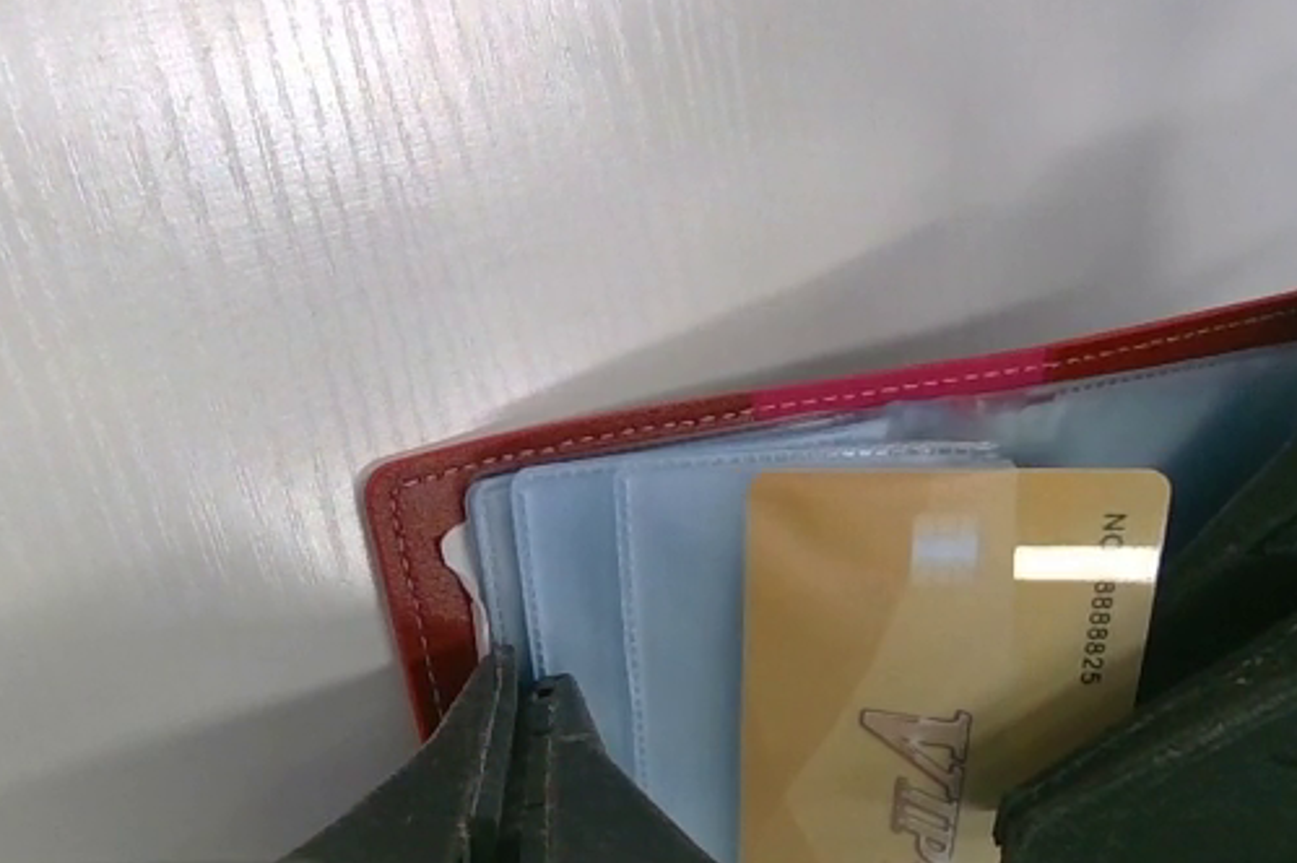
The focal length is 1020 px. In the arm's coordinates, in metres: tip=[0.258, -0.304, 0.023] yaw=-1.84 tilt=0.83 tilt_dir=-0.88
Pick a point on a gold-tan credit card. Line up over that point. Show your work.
Gold-tan credit card: at (926, 674)
Spot straight below the gripper: (508, 680)
Offset right in the picture ≈ 0.041 m
Offset up in the picture ≈ 0.005 m
Picture right, in the arm's axes = (cos(yaw), sin(yaw)) = (cos(-1.84), sin(-1.84)) = (-0.266, -0.964)
Picture up, in the arm's axes = (-sin(yaw), cos(yaw)) = (0.964, -0.266)
Move = offset right * picture right + offset up * picture up = 0.041 * (-0.266, -0.964) + 0.005 * (0.964, -0.266) = (-0.006, -0.041) m
Target = tip + move = (0.258, -0.304) + (-0.006, -0.041) = (0.252, -0.345) m
Distance to move = sqrt((-0.006)^2 + (-0.041)^2) = 0.041 m
Already lined up (within 0.02 m)? 0.041 >= 0.02, so no
